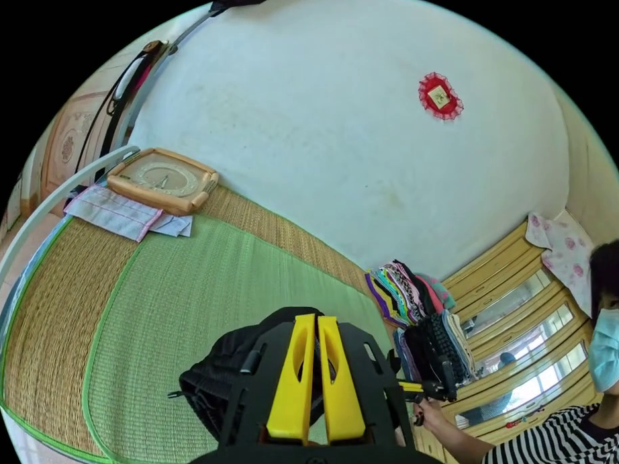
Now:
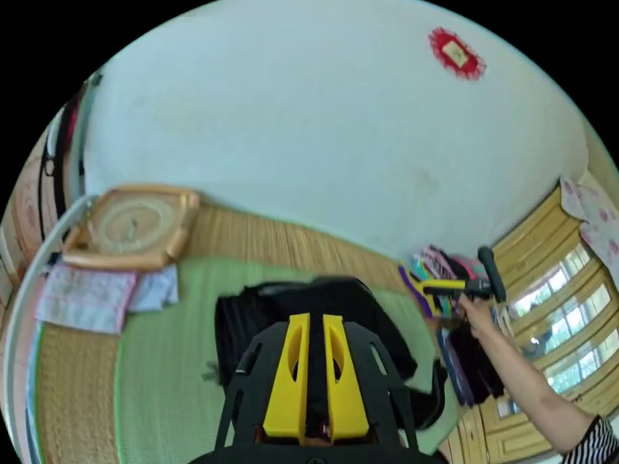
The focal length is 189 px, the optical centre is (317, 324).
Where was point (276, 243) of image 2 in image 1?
[268, 226]
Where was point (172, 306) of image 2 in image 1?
[184, 238]
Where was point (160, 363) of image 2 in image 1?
[165, 269]
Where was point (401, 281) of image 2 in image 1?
[365, 284]
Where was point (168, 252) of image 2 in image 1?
[193, 202]
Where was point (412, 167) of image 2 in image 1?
[385, 190]
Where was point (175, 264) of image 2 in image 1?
[192, 214]
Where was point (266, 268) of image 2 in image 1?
[257, 239]
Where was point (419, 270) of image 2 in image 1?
[383, 278]
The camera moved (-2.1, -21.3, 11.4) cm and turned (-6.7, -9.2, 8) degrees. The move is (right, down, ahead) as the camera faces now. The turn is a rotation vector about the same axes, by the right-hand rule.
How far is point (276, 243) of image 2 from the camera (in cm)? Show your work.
Match in image 1: (268, 226)
Lens distortion: too large to triangulate
Depth by eye ≈ 63.3 cm
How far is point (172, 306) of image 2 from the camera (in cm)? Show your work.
Match in image 1: (184, 238)
Lens distortion: too large to triangulate
Depth by eye ≈ 35.9 cm
